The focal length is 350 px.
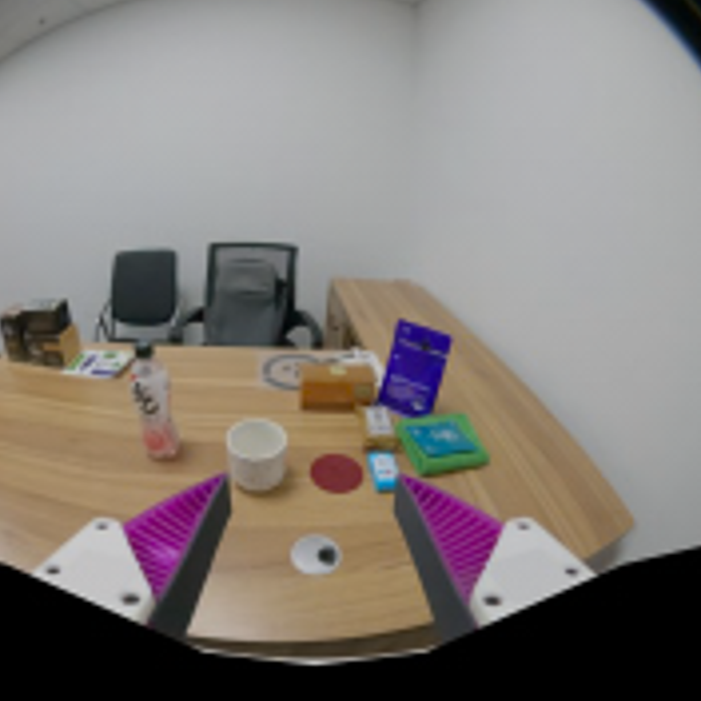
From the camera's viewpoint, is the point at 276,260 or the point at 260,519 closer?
the point at 260,519

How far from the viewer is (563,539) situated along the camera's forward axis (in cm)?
44.6

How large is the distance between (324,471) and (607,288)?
0.767 m

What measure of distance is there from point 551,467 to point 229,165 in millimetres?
1893

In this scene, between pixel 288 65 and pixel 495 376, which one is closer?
pixel 495 376

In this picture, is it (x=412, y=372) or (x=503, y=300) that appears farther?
(x=503, y=300)

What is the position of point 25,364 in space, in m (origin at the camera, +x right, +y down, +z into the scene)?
(-0.892, 0.041, 0.641)

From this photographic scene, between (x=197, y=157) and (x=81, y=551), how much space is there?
1957mm

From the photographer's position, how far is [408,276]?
186.9cm

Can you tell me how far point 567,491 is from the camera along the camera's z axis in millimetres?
551

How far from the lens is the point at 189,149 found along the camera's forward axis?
1485 mm

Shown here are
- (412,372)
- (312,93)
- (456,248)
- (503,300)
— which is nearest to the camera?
(412,372)

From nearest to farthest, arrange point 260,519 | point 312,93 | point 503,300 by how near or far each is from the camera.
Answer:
point 260,519 < point 503,300 < point 312,93

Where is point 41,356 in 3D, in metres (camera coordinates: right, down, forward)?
(-0.805, 0.017, 0.642)

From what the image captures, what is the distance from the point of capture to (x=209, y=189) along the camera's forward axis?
1.617m

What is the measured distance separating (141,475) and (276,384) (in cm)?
38.0

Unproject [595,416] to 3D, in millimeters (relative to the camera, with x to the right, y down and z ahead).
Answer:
(621, 162, 697)

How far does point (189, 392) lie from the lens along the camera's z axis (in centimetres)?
70.5

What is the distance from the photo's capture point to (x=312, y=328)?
143.0cm

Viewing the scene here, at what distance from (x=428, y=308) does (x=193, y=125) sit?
153.2 centimetres

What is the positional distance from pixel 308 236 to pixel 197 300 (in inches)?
29.30

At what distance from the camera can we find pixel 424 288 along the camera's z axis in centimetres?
168.0

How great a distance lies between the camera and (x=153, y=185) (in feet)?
4.984
